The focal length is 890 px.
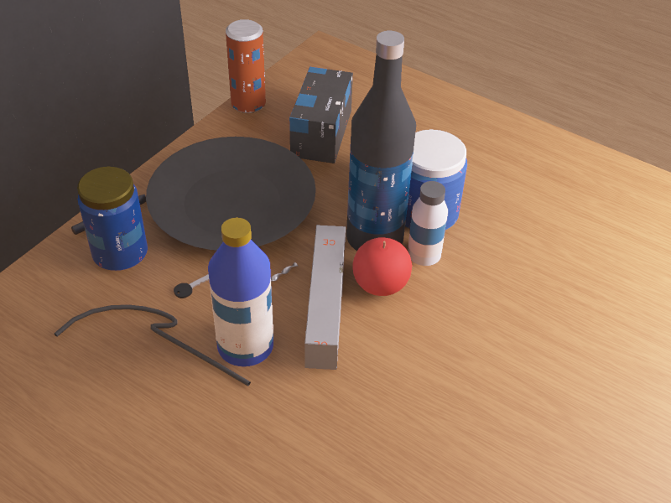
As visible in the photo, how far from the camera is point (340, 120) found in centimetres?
126.3

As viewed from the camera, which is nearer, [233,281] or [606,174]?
[233,281]

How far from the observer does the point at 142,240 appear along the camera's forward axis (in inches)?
43.74

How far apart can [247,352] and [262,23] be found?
78.48 inches

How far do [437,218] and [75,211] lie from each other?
879 millimetres

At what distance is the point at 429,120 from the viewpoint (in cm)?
134.8

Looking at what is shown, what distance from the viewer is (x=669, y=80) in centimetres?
264.6

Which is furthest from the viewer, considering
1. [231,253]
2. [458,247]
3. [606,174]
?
[606,174]

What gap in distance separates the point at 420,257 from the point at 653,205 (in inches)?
13.86

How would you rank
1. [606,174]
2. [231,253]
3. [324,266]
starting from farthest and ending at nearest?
1. [606,174]
2. [324,266]
3. [231,253]

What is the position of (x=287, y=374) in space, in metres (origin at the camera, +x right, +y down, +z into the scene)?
(-0.055, 0.140, 1.017)

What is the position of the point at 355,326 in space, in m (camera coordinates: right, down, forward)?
(0.024, 0.090, 1.068)

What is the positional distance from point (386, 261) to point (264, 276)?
0.592ft

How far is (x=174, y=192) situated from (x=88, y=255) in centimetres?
14.8

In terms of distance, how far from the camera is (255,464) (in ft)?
3.072

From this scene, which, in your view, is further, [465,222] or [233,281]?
[465,222]

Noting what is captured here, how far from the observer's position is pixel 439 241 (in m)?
1.114

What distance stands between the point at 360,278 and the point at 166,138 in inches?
35.54

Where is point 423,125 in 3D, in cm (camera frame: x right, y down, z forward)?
(13.3, -19.0, 133.9)

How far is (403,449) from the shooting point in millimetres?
952

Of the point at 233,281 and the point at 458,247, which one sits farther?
the point at 458,247

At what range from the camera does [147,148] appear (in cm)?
180.6

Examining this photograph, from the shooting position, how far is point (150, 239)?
1161 mm
